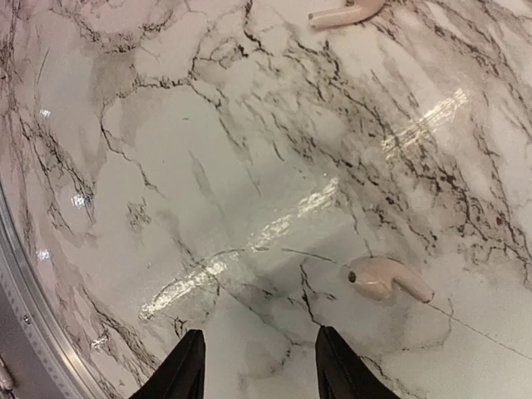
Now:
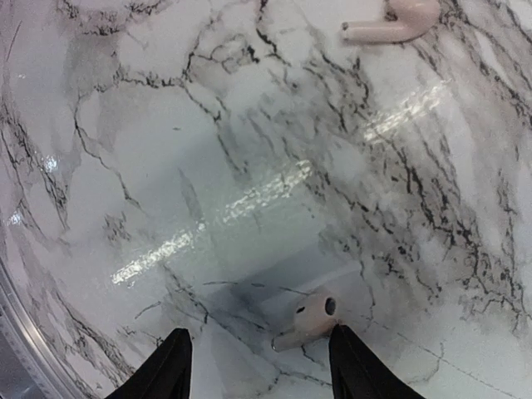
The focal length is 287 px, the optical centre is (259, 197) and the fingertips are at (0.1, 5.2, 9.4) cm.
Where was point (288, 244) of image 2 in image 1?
[286, 206]
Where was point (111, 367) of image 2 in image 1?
[133, 359]
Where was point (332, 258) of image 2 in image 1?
[325, 215]
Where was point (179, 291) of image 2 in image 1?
[194, 265]
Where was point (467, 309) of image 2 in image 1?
[469, 259]
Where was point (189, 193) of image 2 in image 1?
[198, 171]
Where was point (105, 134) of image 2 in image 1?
[127, 132]
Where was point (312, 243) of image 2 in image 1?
[307, 202]
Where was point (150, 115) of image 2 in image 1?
[164, 110]
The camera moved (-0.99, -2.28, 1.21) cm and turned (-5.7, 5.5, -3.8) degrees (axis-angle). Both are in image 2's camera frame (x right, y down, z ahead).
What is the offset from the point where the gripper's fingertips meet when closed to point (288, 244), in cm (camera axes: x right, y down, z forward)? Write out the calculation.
Same point in image 1: (286, 206)
Lens distortion: small
With the camera's turn undone = (286, 206) rotated by (5.7, -5.5, 3.8) degrees = (259, 178)
Parallax in y = 178 − 244 = -66 px
Pixels from centre = 178 − 197 = -19 px
Depth = (focal length × move down − pixels from centre × move ahead) ÷ parallax = (287 × (-2.28) − (-19) × 1.21) ÷ (-66) = (-654.36 − (-22.99)) ÷ (-66) = -631.37 ÷ (-66) = 9.6 cm
Right of the camera = (x − centre x) × depth ÷ focal length = (288 − 259) × 9.6 ÷ 287 = 1.0 cm
Down from the camera = (y − centre y) × depth ÷ focal length = (244 − 197) × 9.6 ÷ 287 = 1.6 cm
From the fingertips = (right, down, depth) − fingertips = (1.0, 1.6, 9.6) − (0.1, 5.2, 9.4) = (0.9, -3.6, 0.2) cm
Between the fingers? no
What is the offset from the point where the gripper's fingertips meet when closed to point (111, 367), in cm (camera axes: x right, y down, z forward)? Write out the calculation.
Same point in image 1: (133, 359)
Lens distortion: too large to triangulate
Depth by eye ≈ 13.9 cm
Right of the camera ≈ -9.1 cm
Down from the camera ≈ 10.5 cm
From the fingertips = (right, down, depth) − fingertips = (-9.1, 10.5, 13.9) − (0.1, 5.2, 9.4) = (-9.2, 5.3, 4.5) cm
Between the fingers? no
